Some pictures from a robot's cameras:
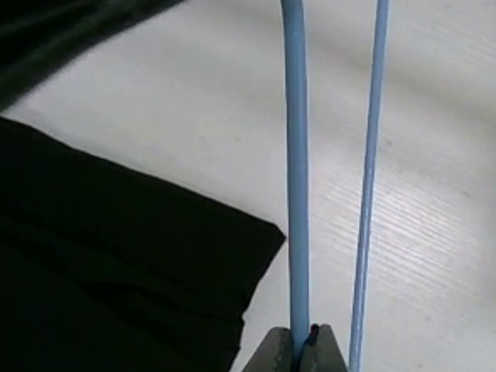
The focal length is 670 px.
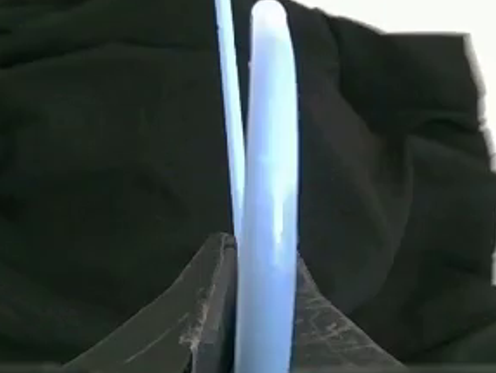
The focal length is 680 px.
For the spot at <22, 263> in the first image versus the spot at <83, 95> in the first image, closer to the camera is the spot at <22, 263> in the first image.
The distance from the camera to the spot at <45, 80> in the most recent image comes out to thirty-three centimetres.
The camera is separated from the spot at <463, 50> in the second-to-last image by forty-three centimetres.
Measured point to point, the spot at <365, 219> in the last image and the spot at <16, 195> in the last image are eighteen centimetres apart.
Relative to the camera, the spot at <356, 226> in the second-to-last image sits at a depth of forty-one centimetres.
